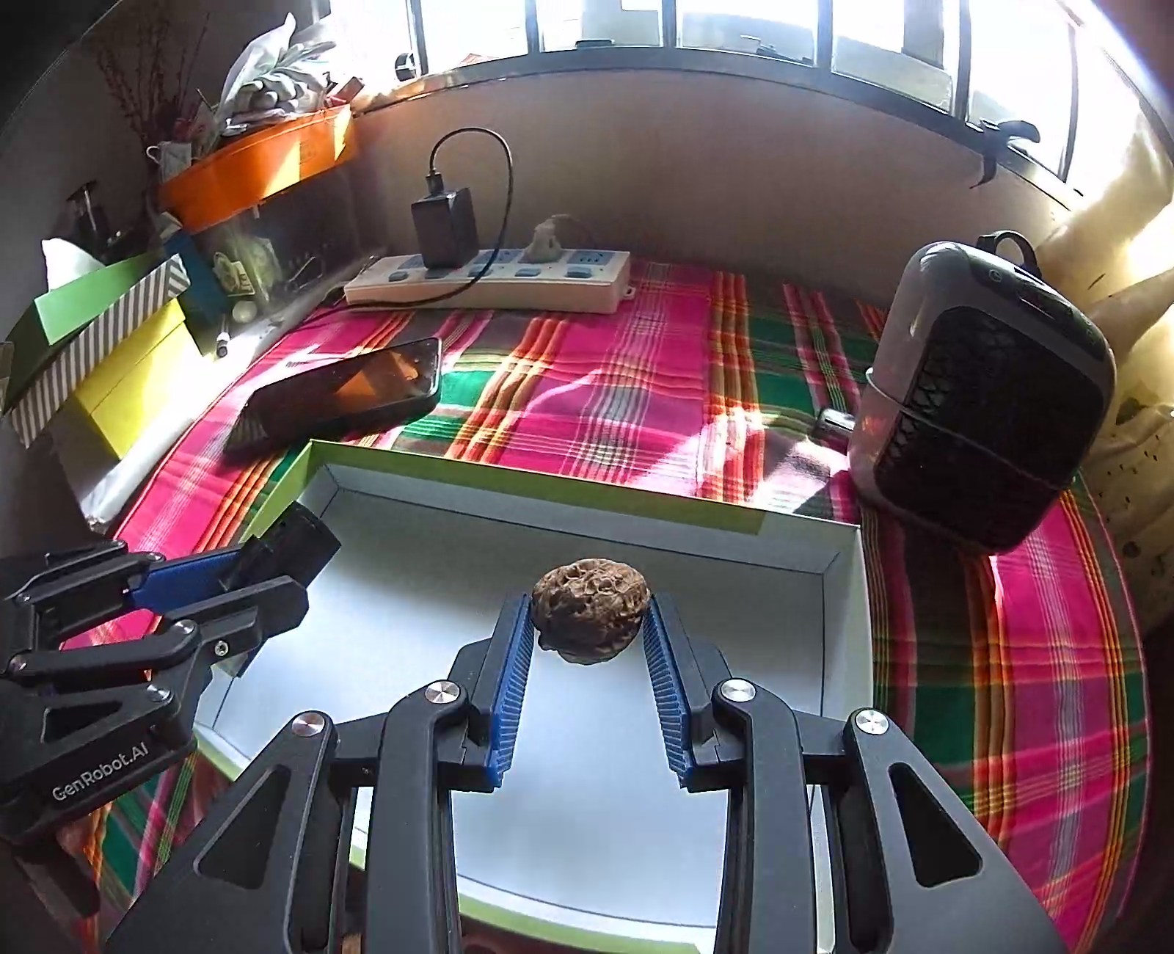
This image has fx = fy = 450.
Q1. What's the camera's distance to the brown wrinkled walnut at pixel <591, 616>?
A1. approximately 0.102 m

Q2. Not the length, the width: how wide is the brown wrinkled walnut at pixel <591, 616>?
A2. approximately 0.030 m

